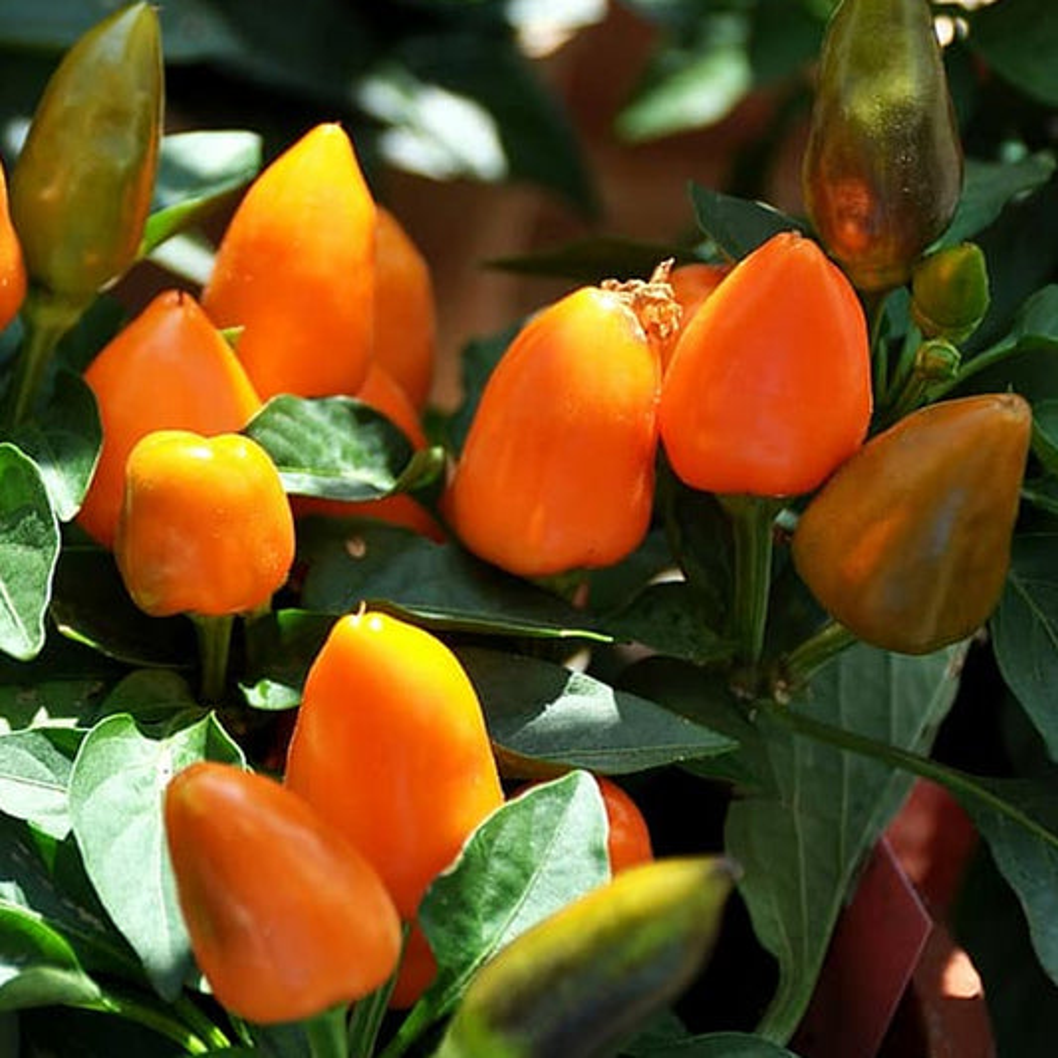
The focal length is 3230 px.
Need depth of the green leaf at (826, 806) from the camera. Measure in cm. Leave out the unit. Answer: 40.4
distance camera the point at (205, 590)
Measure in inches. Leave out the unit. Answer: 13.8
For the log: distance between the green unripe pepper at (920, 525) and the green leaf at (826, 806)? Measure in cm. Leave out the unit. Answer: 7.3
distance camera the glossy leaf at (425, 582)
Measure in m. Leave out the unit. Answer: 0.373
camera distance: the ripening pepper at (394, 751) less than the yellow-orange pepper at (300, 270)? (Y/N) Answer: Y
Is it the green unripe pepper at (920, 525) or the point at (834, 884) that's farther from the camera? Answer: point at (834, 884)
